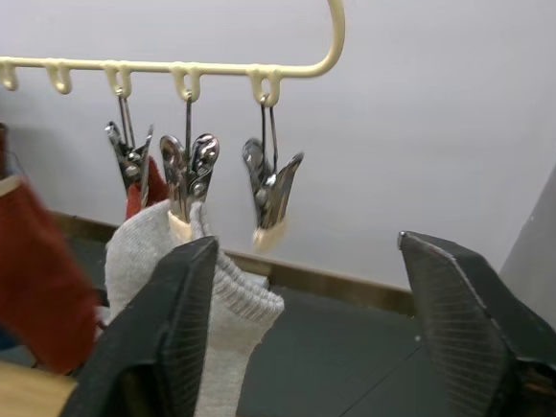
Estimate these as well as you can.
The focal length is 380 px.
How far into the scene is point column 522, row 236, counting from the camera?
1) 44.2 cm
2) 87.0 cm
2)
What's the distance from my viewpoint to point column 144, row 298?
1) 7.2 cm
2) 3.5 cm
1)
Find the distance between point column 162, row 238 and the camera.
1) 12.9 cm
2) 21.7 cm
2)
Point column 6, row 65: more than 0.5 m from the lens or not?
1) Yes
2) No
2)
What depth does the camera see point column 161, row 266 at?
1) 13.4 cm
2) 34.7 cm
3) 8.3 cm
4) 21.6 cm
3)
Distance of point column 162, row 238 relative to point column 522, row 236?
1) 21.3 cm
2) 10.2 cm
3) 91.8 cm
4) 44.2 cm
3)
